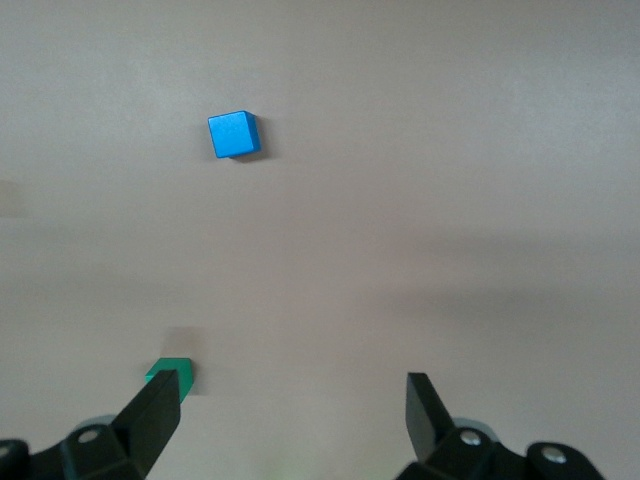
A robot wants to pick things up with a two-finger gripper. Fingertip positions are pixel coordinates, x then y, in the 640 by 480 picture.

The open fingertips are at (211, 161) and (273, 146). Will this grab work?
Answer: Yes

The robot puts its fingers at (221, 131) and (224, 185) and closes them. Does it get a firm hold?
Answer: No

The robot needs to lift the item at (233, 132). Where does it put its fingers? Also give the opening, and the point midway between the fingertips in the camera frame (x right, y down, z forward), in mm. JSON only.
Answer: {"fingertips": [[225, 166], [257, 107]], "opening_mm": 87, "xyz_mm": [-106, -134, 500]}

